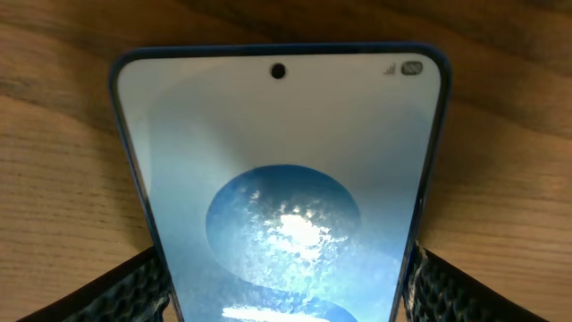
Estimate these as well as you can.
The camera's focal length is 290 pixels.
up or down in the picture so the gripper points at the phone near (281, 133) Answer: Up from the camera's view.
